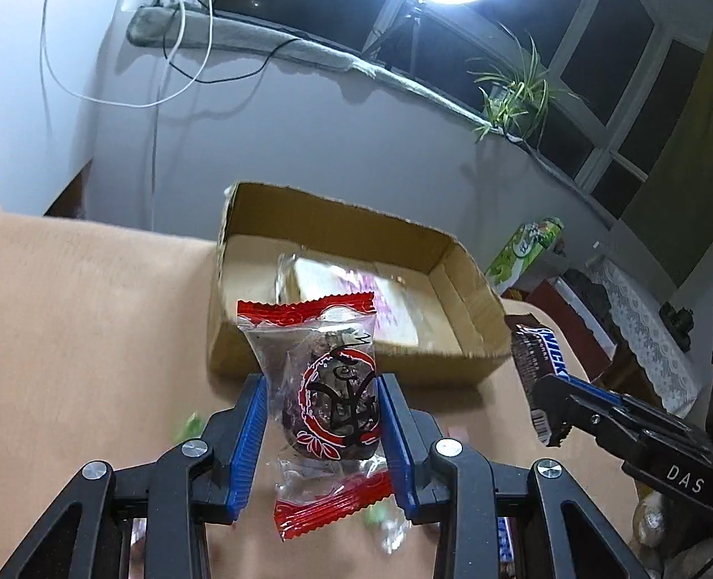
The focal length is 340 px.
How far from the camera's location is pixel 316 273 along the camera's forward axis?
271 mm

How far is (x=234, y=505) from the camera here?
0.204 feet

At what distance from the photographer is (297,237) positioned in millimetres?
337

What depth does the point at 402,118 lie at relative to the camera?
0.651m

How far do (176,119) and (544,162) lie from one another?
929mm

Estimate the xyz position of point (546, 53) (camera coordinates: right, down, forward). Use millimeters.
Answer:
(990, -1172, 1232)

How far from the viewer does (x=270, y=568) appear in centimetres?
13.7

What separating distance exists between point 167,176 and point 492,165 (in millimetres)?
752

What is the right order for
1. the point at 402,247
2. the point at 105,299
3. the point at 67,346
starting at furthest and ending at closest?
the point at 402,247, the point at 105,299, the point at 67,346

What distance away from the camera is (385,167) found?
72.3cm

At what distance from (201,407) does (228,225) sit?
0.586ft

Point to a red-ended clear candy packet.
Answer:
(329, 398)

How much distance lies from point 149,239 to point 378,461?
0.888 ft

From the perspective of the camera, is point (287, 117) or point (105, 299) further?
point (287, 117)

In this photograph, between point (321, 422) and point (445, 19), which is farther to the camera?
point (445, 19)

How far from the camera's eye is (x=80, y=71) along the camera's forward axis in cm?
33.3

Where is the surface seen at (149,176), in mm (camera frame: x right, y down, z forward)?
(-425, -240, 594)

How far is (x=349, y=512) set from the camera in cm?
9.9
